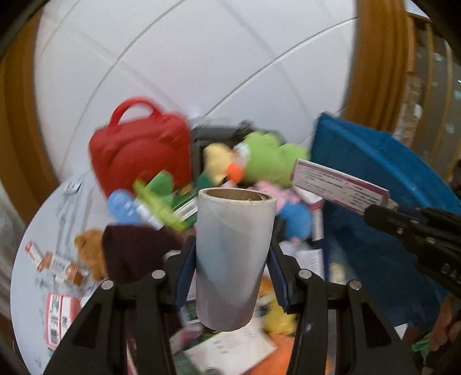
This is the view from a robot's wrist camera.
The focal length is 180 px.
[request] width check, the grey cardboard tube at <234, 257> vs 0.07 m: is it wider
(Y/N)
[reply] N
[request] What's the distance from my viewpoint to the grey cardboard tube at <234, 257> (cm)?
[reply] 9.2 cm.
